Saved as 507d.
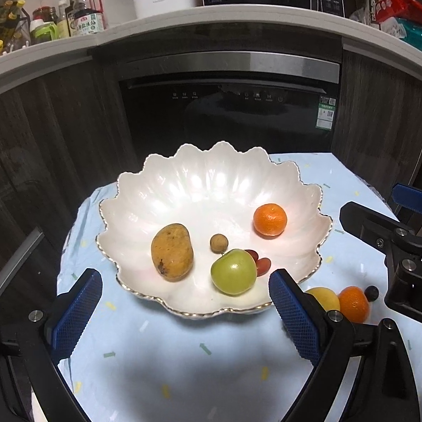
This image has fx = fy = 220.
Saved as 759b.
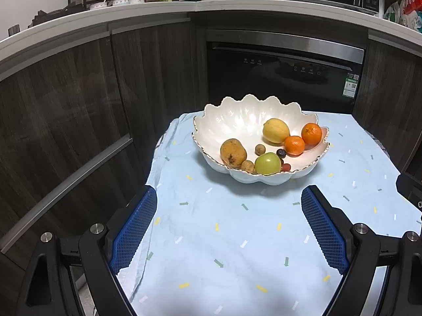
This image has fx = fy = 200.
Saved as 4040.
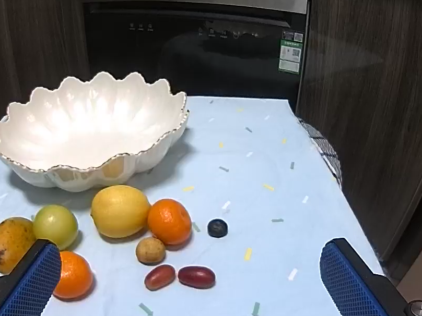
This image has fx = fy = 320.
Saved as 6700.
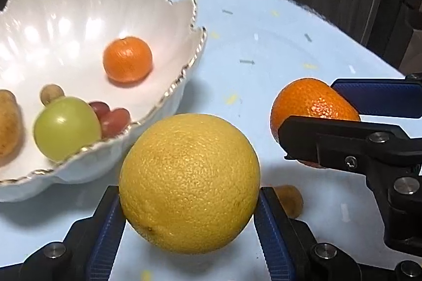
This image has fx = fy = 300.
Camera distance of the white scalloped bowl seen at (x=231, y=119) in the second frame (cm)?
48.8
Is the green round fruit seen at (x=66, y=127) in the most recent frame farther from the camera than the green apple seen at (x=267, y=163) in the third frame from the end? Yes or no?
no
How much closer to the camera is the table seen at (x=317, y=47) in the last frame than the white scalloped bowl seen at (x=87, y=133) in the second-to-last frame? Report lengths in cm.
18.0
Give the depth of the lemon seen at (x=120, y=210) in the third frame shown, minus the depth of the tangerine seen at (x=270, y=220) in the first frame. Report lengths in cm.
4.4
